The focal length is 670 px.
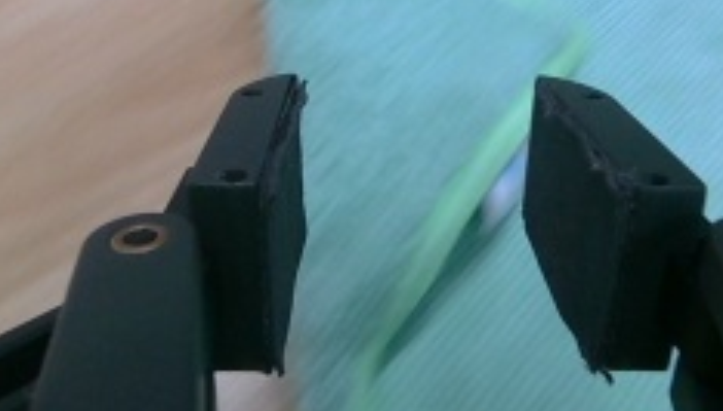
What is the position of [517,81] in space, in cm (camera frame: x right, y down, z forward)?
(4.0, -3.2, 16.9)

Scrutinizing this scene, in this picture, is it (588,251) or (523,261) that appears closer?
(588,251)

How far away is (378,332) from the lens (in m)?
0.135

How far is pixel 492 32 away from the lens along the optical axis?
0.576 feet

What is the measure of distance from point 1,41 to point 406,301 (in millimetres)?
122

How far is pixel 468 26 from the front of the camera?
17.6 centimetres

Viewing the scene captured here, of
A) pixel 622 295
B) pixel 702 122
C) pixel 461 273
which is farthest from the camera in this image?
pixel 702 122

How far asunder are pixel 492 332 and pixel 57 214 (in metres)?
0.098

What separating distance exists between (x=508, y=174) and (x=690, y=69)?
6.3cm

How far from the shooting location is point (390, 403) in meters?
0.129

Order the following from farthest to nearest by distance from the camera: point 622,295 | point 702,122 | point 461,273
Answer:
point 702,122 > point 461,273 > point 622,295

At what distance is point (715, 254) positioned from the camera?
7.2cm

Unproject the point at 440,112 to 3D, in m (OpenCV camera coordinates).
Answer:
(0.020, -0.023, 0.164)

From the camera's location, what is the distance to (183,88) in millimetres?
166

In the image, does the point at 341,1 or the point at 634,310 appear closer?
the point at 634,310

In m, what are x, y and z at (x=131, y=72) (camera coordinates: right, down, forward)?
(-0.058, -0.033, 0.167)

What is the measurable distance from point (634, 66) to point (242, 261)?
13.5 cm

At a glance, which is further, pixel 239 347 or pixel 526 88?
pixel 526 88

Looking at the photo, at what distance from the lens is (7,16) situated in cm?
17.2

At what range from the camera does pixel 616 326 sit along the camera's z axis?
81 millimetres

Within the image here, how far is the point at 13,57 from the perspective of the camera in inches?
6.57

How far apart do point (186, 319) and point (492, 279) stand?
92mm

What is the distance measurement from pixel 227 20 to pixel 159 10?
18mm
